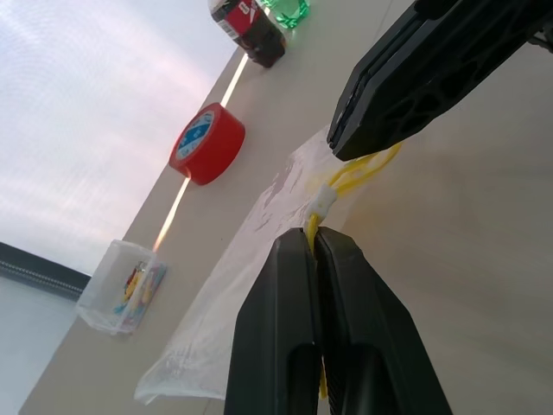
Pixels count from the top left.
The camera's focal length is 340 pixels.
From the viewpoint of this photo, the surface at 289,163 is 29.5 centimeters away.
Checking the surface at 140,161 against the surface at 15,175, the one with less depth is the surface at 15,175.
The distance between the lens and the surface at 150,290 is 40.5 centimeters.
The surface at 95,93 is at a depth of 71.3 centimeters.
The estimated depth of the surface at 508,365 from the camera is 13.9 centimeters.
The distance separating the surface at 289,163 and the surface at 150,290 is roughly 23.7 centimeters.
